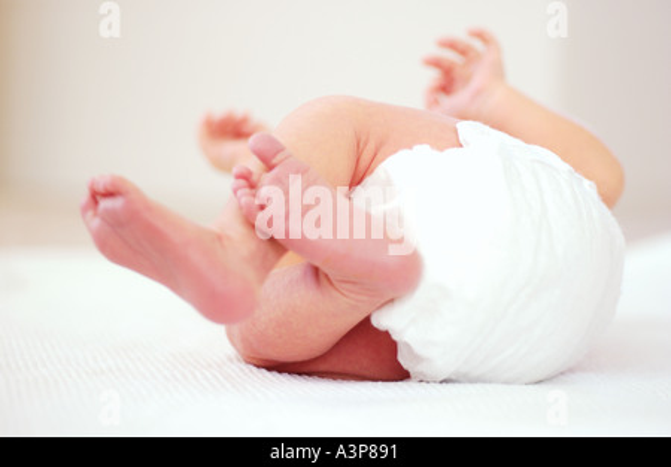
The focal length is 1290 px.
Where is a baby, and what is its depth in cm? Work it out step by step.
Pixel: (364, 276)
Edges: (109, 258), (619, 191)
Apparent size = sqrt((619 - 109)**2 + (258 - 191)**2) = 514 px
Real size ~ 22.9 cm
Distance from the camera = focal length * real size / apparent size = 1290 * 22.9 / 514 = 57.5 cm
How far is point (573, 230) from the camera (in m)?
0.593
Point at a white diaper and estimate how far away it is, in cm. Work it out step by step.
Pixel: (498, 260)
Edges: (465, 123), (531, 382)
Apparent size = sqrt((531 - 465)**2 + (382 - 123)**2) = 267 px
Real size ~ 12.0 cm
Distance from the camera = focal length * real size / apparent size = 1290 * 12.0 / 267 = 58.0 cm
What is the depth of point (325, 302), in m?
0.560
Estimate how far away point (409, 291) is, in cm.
56.0
